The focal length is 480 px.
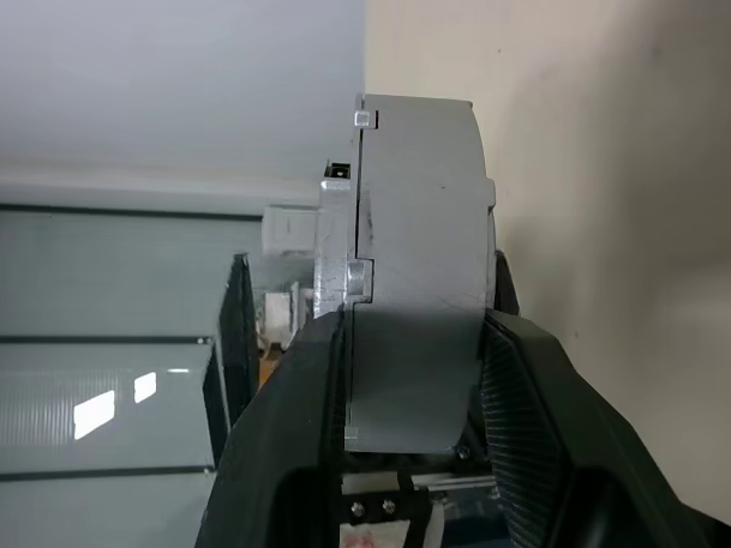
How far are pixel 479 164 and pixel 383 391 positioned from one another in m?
0.051

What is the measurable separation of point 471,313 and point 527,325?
0.011 meters

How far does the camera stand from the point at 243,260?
0.127 metres

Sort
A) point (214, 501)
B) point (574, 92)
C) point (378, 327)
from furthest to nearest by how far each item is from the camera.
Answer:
point (574, 92)
point (378, 327)
point (214, 501)

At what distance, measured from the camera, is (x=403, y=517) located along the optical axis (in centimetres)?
13.2

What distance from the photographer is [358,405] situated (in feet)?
0.312

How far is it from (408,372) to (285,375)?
3.0cm

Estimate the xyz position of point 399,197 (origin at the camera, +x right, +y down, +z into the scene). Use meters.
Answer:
(0.007, -0.015, 0.096)

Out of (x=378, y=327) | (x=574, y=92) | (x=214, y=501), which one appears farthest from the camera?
(x=574, y=92)

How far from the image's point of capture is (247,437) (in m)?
0.063

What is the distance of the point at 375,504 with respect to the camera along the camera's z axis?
12.7 centimetres

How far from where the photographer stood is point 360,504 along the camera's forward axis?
0.422 ft

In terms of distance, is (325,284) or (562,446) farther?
(325,284)

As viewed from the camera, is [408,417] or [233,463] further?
[408,417]

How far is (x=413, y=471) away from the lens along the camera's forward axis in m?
0.141

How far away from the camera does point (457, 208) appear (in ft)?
0.313

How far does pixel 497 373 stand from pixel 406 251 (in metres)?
0.028

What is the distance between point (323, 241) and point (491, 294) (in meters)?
0.037

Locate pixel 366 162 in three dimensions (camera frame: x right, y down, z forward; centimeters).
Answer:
(0.0, -2.3, 9.9)

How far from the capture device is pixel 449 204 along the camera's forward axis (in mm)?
96

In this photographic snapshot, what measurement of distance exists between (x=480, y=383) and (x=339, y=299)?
0.033 metres

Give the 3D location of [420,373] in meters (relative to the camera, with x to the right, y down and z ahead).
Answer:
(0.011, 0.019, 0.093)
